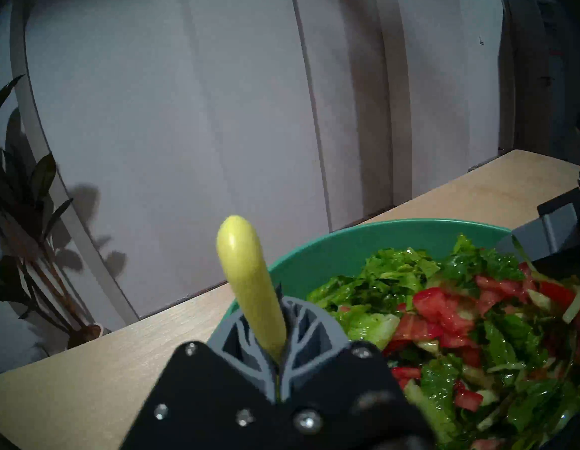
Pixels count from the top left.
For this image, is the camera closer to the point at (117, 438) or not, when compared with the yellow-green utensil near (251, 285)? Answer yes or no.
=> No.
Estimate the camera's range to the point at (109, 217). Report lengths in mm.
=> Roughly 1148 mm.
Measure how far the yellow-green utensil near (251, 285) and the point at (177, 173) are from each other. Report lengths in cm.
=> Roughly 132.9 cm.
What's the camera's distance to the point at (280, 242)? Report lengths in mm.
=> Roughly 1480 mm.
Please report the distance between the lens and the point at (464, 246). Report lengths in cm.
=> Roughly 16.8 cm.
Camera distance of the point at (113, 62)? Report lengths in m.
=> Roughly 0.937 m.
